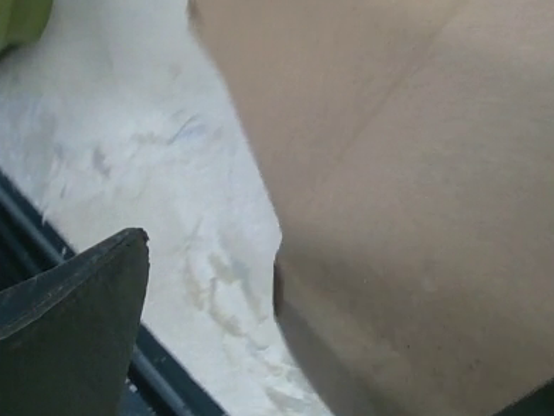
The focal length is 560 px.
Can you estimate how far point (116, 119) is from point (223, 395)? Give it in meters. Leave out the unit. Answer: 0.157
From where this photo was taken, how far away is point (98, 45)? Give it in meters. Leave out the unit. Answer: 0.315
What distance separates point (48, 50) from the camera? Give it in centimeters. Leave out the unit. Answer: 36.4
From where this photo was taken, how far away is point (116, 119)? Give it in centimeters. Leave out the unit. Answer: 31.0
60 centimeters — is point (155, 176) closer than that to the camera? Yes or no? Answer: yes
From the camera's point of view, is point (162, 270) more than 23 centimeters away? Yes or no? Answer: yes
